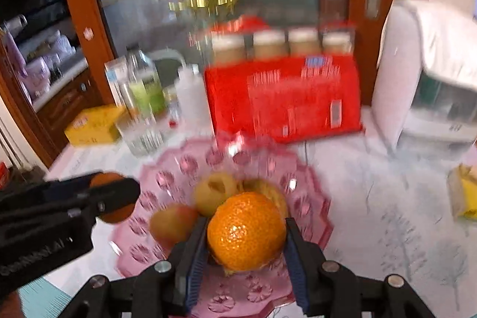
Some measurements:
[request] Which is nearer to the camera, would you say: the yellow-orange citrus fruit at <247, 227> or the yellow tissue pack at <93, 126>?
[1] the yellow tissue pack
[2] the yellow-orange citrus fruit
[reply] 2
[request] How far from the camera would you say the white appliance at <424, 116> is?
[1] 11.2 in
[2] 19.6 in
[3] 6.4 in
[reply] 1
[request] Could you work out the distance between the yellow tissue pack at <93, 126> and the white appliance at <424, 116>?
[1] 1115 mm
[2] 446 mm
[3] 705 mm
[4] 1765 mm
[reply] 3
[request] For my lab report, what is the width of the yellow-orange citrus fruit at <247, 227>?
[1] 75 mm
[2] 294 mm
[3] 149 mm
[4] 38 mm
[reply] 4
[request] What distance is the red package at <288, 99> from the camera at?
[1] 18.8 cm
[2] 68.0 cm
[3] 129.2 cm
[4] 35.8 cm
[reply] 4
